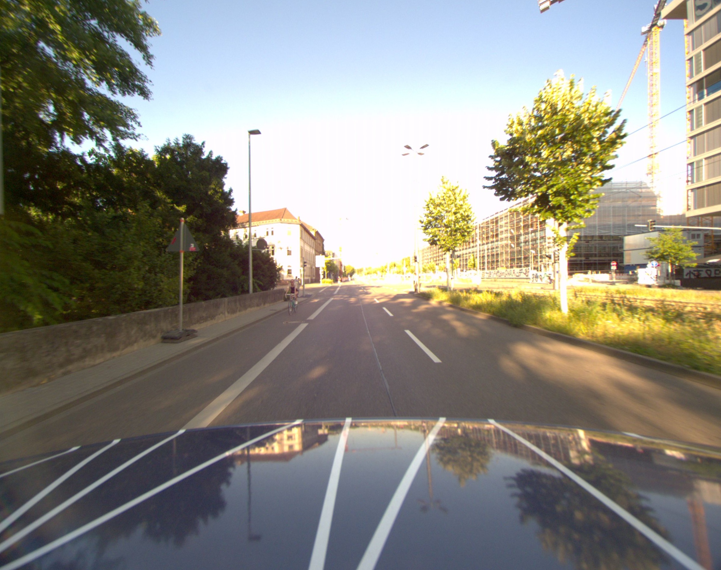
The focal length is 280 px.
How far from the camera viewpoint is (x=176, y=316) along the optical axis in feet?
22.7

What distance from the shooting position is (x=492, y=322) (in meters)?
9.19

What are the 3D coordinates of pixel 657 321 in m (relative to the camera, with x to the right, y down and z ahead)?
(7.67, 0.93, 7.56)

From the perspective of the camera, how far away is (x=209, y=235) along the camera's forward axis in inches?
452

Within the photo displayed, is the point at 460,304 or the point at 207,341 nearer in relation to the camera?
the point at 207,341

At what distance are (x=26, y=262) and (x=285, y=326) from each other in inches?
255

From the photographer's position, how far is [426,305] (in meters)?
15.2

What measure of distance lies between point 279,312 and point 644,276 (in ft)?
168

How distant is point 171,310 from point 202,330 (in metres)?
0.95

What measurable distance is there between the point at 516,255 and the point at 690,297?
6582 centimetres

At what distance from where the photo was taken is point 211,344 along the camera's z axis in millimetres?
6856

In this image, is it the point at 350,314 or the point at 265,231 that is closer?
the point at 350,314

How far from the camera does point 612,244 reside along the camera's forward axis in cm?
6503

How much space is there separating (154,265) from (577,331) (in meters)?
10.9

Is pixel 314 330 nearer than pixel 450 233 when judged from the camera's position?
Yes

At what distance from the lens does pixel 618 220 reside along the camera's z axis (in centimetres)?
6303

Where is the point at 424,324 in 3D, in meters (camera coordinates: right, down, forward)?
(2.13, 1.32, 9.57)

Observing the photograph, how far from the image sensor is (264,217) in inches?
2233

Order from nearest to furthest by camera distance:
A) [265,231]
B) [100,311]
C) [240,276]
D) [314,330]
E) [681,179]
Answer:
[100,311] < [314,330] < [240,276] < [265,231] < [681,179]

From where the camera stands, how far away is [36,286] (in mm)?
5012

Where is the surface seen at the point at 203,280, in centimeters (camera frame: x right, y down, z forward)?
(-640, -17, 1098)

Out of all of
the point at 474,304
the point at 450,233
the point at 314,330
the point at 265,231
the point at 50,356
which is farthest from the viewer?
the point at 265,231

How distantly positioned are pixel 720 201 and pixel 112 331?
171ft
